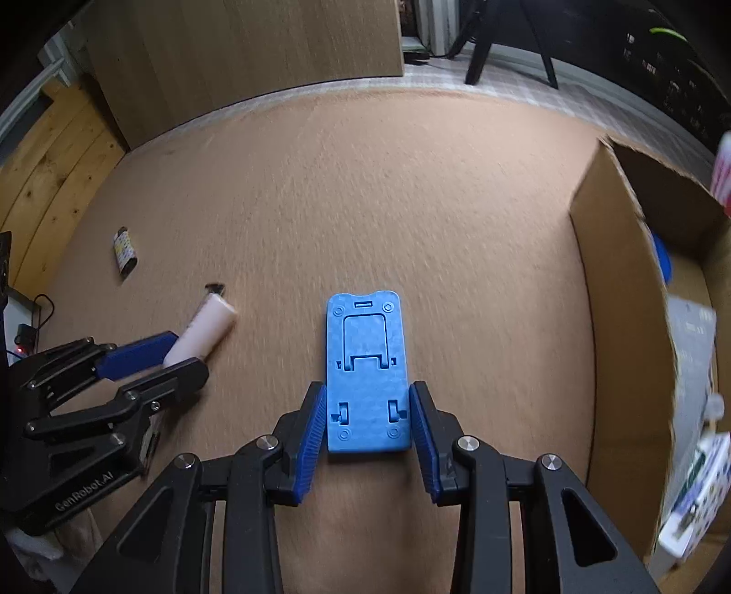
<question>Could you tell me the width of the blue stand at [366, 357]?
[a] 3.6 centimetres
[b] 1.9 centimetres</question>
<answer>[a] 3.6 centimetres</answer>
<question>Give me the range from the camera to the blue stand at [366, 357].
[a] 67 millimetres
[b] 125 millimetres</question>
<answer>[b] 125 millimetres</answer>
